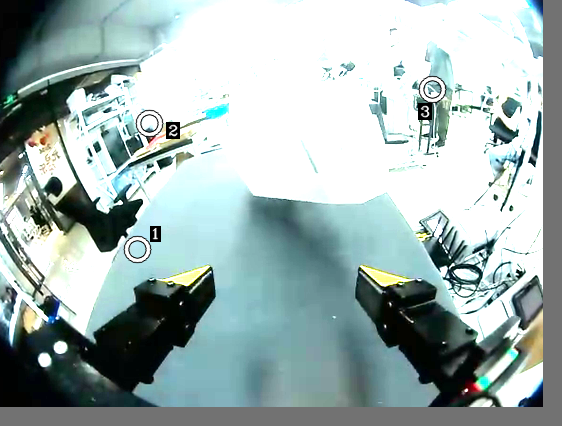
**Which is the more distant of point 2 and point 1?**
The more distant is point 2.

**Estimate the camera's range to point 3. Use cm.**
About 126.8 cm.

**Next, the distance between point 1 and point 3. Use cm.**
248.7 cm

